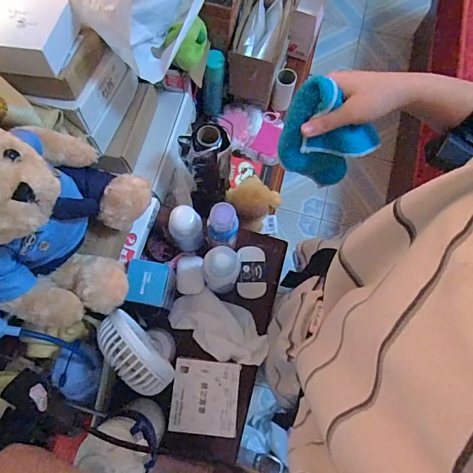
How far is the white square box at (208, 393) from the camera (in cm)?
53.6
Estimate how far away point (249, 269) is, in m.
0.608
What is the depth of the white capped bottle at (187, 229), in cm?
58.5
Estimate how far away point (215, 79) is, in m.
0.788
